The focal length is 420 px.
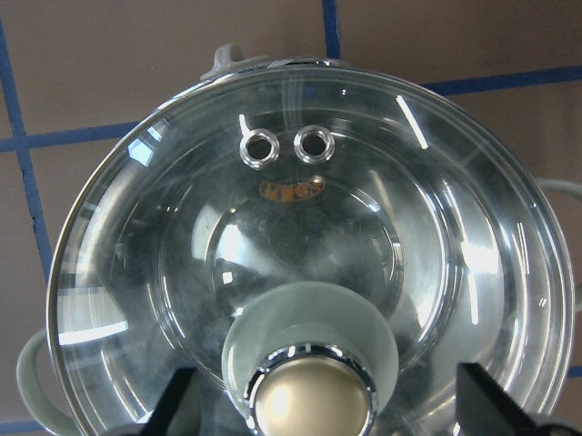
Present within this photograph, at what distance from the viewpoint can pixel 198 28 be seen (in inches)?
11.71

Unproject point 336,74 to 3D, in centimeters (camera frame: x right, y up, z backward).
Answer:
(1.7, 6.0, -17.8)

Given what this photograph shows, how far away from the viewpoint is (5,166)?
0.317 m

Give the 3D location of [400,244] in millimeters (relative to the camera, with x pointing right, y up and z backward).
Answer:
(60, -17, -242)

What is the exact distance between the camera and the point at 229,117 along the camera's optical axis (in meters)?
0.191

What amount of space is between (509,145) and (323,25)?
0.532ft

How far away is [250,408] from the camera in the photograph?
0.470 ft

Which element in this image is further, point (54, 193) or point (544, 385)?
point (54, 193)

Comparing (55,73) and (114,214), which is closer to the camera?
(114,214)

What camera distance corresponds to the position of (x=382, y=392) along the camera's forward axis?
15.9 cm

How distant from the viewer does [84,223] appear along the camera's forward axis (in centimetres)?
18.4

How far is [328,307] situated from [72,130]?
254 mm

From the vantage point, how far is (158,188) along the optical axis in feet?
0.654

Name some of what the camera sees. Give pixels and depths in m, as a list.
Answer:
- knob (310, 400): 0.138 m

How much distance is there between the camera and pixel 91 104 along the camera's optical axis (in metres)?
0.308

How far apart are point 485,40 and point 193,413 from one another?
0.983 feet

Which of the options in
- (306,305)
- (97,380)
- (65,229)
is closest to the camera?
(306,305)

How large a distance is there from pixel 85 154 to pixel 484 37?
303 millimetres
